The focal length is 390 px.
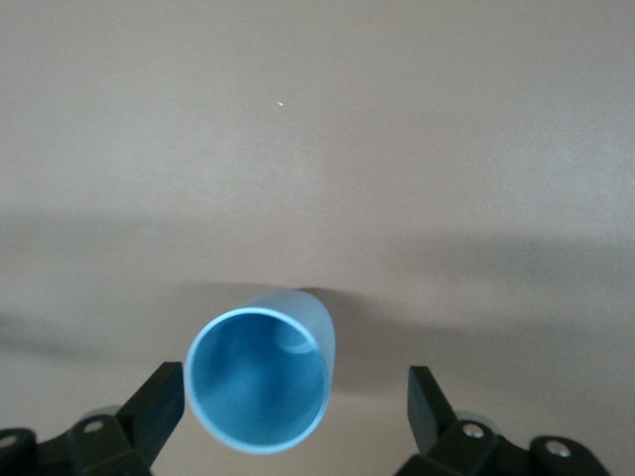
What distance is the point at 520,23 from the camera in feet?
0.868

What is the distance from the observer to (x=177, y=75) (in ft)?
0.976

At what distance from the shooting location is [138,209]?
1.021 feet

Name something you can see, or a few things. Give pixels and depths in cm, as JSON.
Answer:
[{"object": "cup", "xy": [261, 383], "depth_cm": 26.4}]

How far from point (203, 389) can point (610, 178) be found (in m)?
0.303

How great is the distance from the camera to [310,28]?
282 millimetres

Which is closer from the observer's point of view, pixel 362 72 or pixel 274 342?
pixel 362 72

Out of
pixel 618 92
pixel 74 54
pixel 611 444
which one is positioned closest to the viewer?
pixel 618 92

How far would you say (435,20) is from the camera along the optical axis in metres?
0.271

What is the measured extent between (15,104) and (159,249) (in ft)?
0.559

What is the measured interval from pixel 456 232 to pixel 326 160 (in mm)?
110

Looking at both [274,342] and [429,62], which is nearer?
[429,62]

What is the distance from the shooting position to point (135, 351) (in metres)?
0.323

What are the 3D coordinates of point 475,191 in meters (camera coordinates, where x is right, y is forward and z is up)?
(0.113, 0.278, 0.037)

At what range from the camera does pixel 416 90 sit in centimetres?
27.7

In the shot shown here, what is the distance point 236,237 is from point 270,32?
0.515 ft

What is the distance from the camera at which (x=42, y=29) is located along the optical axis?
30.7cm

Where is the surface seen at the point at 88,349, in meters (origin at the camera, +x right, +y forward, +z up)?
(-0.200, 0.328, -0.092)
